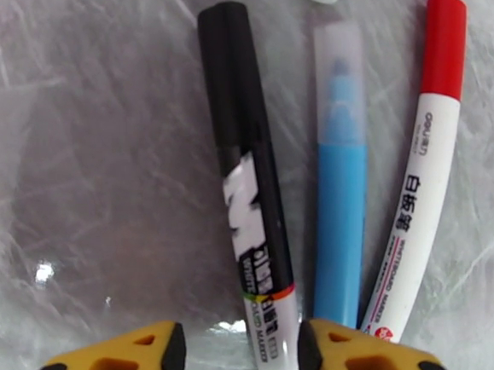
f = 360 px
I need to line up with the black cap at column 229, row 60. How far sideways?
Left: 0.6 cm
In the camera on the hand, the black marker at column 247, row 172 is how much up or down from the gripper center line?
Up: 3.9 cm
how far forward must the claw go to be level with the blue pen at column 340, row 222
~2.3 cm
Describe the move, relative to the hand, that would put the fingertips at the whiteboard marker at column 418, row 205.
Right: 5.3 cm; up: 2.3 cm; forward: 2.8 cm
Need to know: does aligning with the blue pen at column 340, row 222 require a leftward move of the jaws?
No
